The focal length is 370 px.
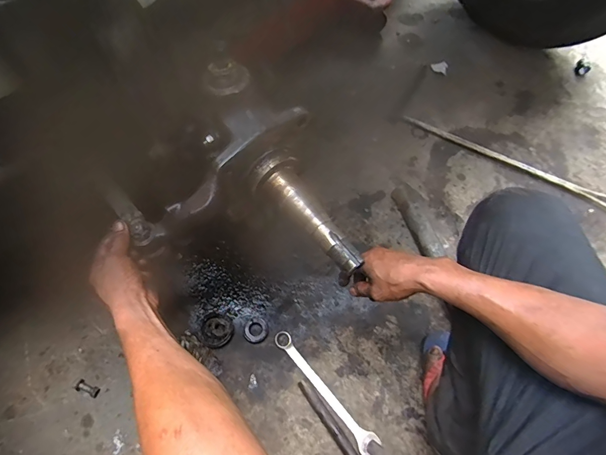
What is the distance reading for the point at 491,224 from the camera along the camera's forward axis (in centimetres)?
50.3

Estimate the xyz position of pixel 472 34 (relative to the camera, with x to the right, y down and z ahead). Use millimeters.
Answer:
(563, -644, 1288)

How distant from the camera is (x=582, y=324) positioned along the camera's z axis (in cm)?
38.9

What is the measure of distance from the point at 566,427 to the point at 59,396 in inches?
30.99

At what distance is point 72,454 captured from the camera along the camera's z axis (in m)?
0.63

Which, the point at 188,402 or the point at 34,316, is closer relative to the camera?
the point at 188,402

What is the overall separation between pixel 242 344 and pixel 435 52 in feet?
3.53

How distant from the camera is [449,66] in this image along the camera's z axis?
1.21 metres

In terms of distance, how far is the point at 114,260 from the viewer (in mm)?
435

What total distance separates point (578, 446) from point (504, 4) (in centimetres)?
124.1

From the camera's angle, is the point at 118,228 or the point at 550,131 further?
the point at 550,131

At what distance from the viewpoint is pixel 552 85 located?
1.21m

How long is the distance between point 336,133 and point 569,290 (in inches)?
27.83

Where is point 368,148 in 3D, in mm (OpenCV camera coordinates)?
(176, -218, 1032)

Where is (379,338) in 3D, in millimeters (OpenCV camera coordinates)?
(158, 234, 794)

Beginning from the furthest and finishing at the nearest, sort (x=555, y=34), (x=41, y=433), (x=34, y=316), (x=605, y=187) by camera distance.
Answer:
(x=555, y=34) > (x=605, y=187) > (x=34, y=316) > (x=41, y=433)

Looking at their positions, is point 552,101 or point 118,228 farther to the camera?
point 552,101

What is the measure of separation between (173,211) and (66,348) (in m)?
0.47

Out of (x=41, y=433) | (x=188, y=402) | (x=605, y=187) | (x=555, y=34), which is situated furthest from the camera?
(x=555, y=34)

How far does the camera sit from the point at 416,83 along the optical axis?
1.14 m

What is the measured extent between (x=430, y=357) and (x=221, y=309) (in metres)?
0.44

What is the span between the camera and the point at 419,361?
0.78 meters

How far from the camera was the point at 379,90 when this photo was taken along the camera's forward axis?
3.633ft
